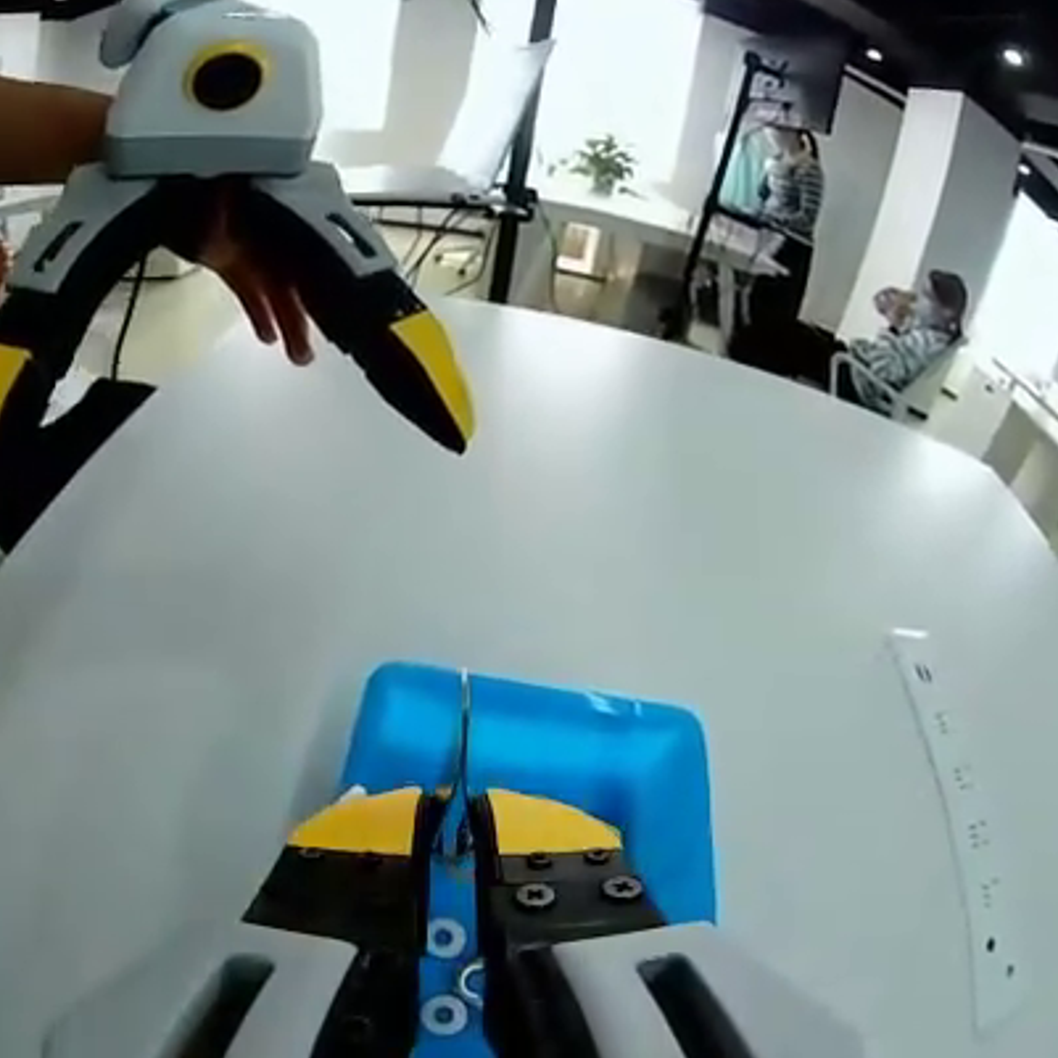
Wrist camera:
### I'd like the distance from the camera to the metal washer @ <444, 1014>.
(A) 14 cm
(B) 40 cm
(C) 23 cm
A

